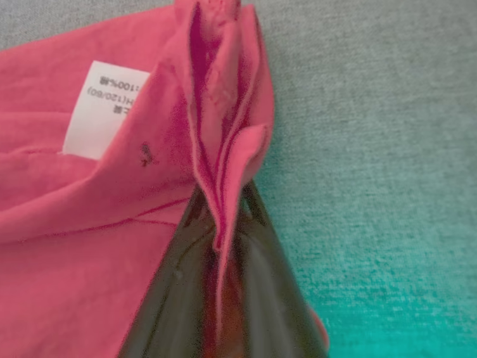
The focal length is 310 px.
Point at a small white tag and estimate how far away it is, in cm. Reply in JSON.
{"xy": [114, 83], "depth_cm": 9.8}
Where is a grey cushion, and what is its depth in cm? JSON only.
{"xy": [441, 5], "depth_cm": 10.1}
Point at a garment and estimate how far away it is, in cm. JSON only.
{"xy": [27, 227], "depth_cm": 9.5}
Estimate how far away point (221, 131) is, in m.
0.088
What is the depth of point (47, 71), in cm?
11.0
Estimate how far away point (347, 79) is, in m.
0.100
